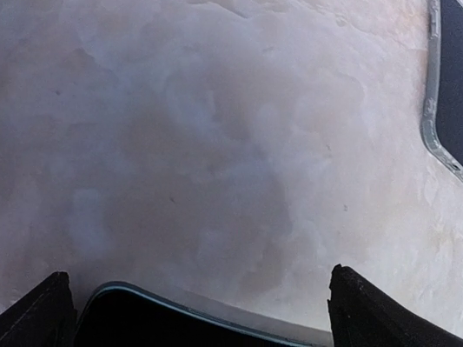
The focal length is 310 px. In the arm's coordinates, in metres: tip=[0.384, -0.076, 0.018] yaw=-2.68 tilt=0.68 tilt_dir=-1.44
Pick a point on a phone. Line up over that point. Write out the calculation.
Phone: at (448, 114)
Going straight down, the gripper lands at: (192, 280)
Error right in the picture: about 0.158 m
Error up in the picture: about 0.070 m
Picture right, in the arm's axes = (cos(yaw), sin(yaw)) = (cos(-2.68), sin(-2.68)) = (-0.895, -0.445)
Picture up, in the arm's axes = (-sin(yaw), cos(yaw)) = (0.445, -0.895)
Move = error right * picture right + error up * picture up = 0.158 * (-0.895, -0.445) + 0.070 * (0.445, -0.895) = (-0.110, -0.133) m
Goal = tip + move = (0.384, -0.076) + (-0.110, -0.133) = (0.274, -0.209) m
Distance to move = sqrt((-0.110)^2 + (-0.133)^2) = 0.173 m
Lined up before the move (within 0.02 m)? 0.173 >= 0.02, so no
